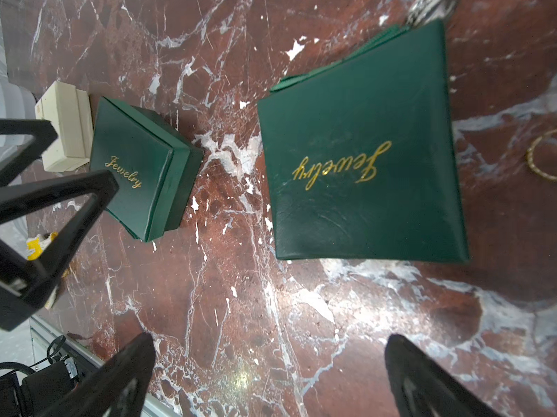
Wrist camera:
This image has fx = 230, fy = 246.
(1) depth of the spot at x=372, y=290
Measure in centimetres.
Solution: 14.3 cm.
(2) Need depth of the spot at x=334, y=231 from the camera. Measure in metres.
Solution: About 0.113 m from the camera.
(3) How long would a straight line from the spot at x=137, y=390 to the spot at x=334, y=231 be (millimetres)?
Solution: approx 97 mm
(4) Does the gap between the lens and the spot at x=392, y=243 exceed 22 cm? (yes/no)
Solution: No
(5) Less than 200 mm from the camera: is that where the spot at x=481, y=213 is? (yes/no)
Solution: Yes
